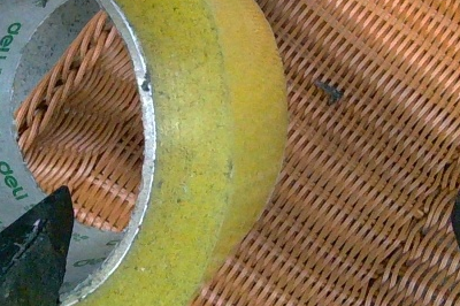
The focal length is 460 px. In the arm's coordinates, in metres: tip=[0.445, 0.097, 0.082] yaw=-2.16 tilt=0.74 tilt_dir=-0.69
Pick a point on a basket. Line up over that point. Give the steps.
Basket: pixel (400, 105)
Going straight down, the gripper lands at: (252, 201)
Offset right in the image ≈ 0.116 m
Offset up in the image ≈ 0.055 m
Image right, in the arm's axes = (cos(yaw), sin(yaw)) = (cos(-2.16), sin(-2.16)) = (-0.556, -0.831)
Image up, in the arm's axes = (-sin(yaw), cos(yaw)) = (0.831, -0.556)
Move = offset right × image right + offset up × image up = 0.116 × (-0.556, -0.831) + 0.055 × (0.831, -0.556) = (-0.019, -0.127) m
Goal = tip + move = (0.445, 0.097) + (-0.019, -0.127) = (0.426, -0.030) m
Distance to move = √((-0.019)² + (-0.127)²) = 0.128 m
Lined up before moving (within 0.02 m)? 0.128 ≥ 0.02, so no
